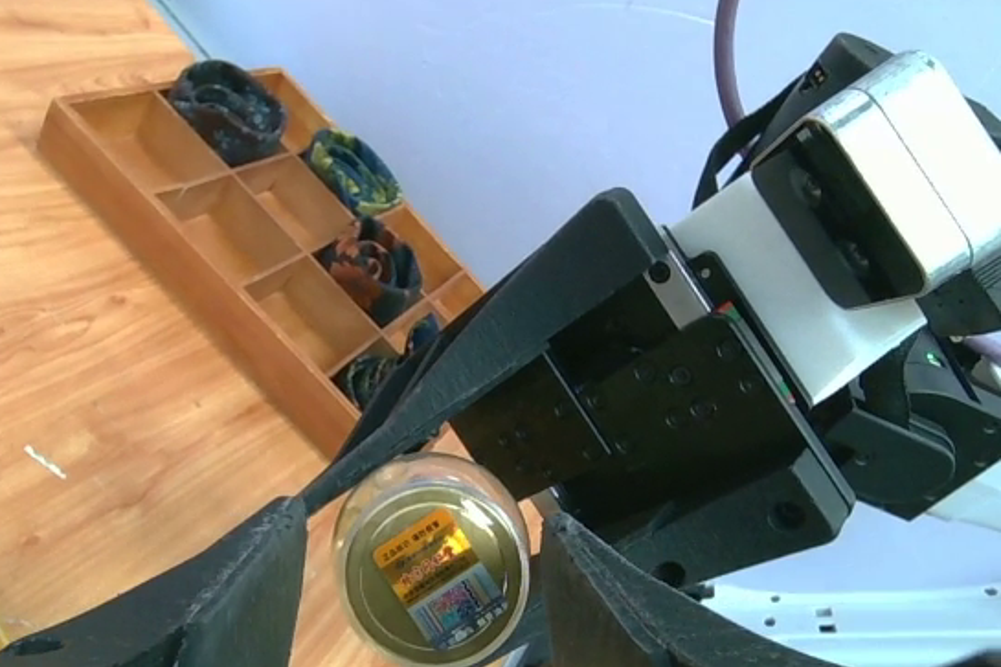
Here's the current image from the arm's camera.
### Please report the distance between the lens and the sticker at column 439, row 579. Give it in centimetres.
14.6

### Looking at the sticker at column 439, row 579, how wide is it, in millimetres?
18

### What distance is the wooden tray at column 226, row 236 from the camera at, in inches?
22.1

